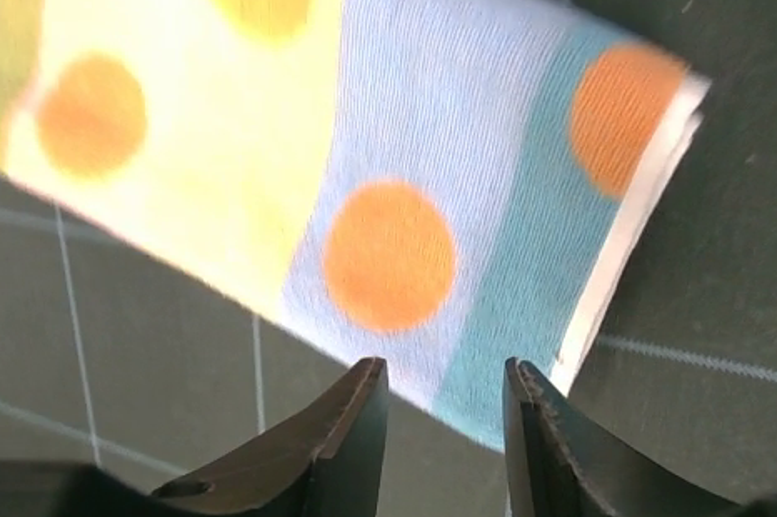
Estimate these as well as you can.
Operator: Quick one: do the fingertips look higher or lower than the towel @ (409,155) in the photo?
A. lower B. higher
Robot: A
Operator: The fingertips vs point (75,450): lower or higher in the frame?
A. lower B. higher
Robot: B
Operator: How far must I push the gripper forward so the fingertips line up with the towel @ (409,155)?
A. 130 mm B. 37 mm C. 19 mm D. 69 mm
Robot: D
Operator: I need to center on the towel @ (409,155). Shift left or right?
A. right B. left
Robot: B
